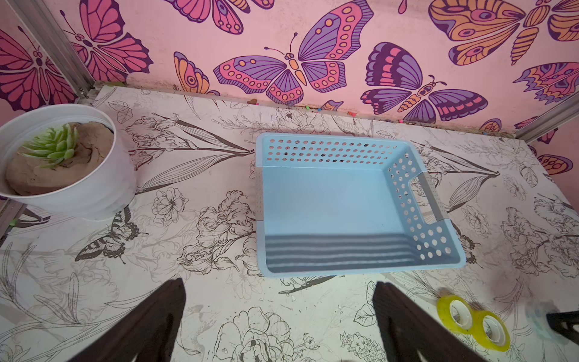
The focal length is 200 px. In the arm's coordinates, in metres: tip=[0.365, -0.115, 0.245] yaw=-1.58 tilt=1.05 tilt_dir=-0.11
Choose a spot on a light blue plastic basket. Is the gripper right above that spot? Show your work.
Light blue plastic basket: at (340, 220)
Where the gripper would land: (252, 309)
Offset right in the picture ≈ 0.150 m
Offset up in the picture ≈ 0.129 m
Picture right, in the arm's axes = (cos(yaw), sin(yaw)) = (cos(-1.58), sin(-1.58)) = (-0.009, -1.000)
Picture up, in the arm's axes = (-sin(yaw), cos(yaw)) = (1.000, -0.009)
Move = offset right × picture right + offset up × picture up = 0.150 × (-0.009, -1.000) + 0.129 × (1.000, -0.009) = (0.128, -0.151) m
New position = tip + move = (0.365, -0.115) + (0.128, -0.151) = (0.493, -0.266) m
Distance to move = √(0.128² + (-0.151)²) = 0.198 m
Lined up (within 0.02 m)? 0.198 ≥ 0.02, so no
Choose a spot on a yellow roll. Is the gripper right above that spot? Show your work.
Yellow roll: at (451, 303)
Where the gripper would land: (252, 309)
Offset right in the picture ≈ 0.311 m
Offset up in the picture ≈ 0.007 m
Picture right, in the arm's axes = (cos(yaw), sin(yaw)) = (cos(-1.58), sin(-1.58)) = (-0.009, -1.000)
Picture up, in the arm's axes = (-sin(yaw), cos(yaw)) = (1.000, -0.009)
Move = offset right × picture right + offset up × picture up = 0.311 × (-0.009, -1.000) + 0.007 × (1.000, -0.009) = (0.004, -0.311) m
New position = tip + move = (0.365, -0.115) + (0.004, -0.311) = (0.369, -0.426) m
Distance to move = √(0.004² + (-0.311)²) = 0.311 m
Lined up (within 0.02 m)? 0.311 ≥ 0.02, so no
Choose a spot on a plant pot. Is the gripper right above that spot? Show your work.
Plant pot: at (97, 196)
Where the gripper would land: (252, 309)
Offset right in the picture ≈ -0.207 m
Offset up in the picture ≈ 0.112 m
Picture right, in the arm's axes = (cos(yaw), sin(yaw)) = (cos(-1.58), sin(-1.58)) = (-0.009, -1.000)
Picture up, in the arm's axes = (-sin(yaw), cos(yaw)) = (1.000, -0.009)
Move = offset right × picture right + offset up × picture up = -0.207 × (-0.009, -1.000) + 0.112 × (1.000, -0.009) = (0.114, 0.206) m
New position = tip + move = (0.365, -0.115) + (0.114, 0.206) = (0.479, 0.091) m
Distance to move = √(0.114² + 0.206²) = 0.235 m
Lined up (within 0.02 m)? 0.235 ≥ 0.02, so no
